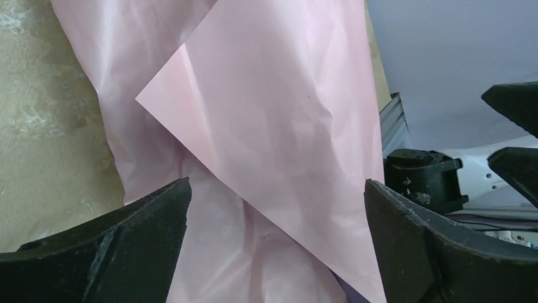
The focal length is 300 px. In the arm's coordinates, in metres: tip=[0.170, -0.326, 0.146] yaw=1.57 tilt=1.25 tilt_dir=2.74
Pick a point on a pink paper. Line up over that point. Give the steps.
Pink paper: pixel (260, 92)
Going straight down, the gripper lands at: (147, 192)
Gap right in the image ≈ 0.005 m
Gap up in the image ≈ 0.054 m
Image right, in the arm's axes = (cos(yaw), sin(yaw)) = (cos(1.57), sin(1.57)) = (0.001, 1.000)
Image up, in the arm's axes = (-sin(yaw), cos(yaw)) = (-1.000, 0.001)
Move = gap right × image right + gap up × image up = 0.005 × (0.001, 1.000) + 0.054 × (-1.000, 0.001) = (-0.054, 0.005) m
New position = tip + move = (0.170, -0.326) + (-0.054, 0.005) = (0.116, -0.321) m
Distance to move = √((-0.054)² + 0.005²) = 0.054 m
Already lined up (within 0.02 m)? 0.054 ≥ 0.02, so no
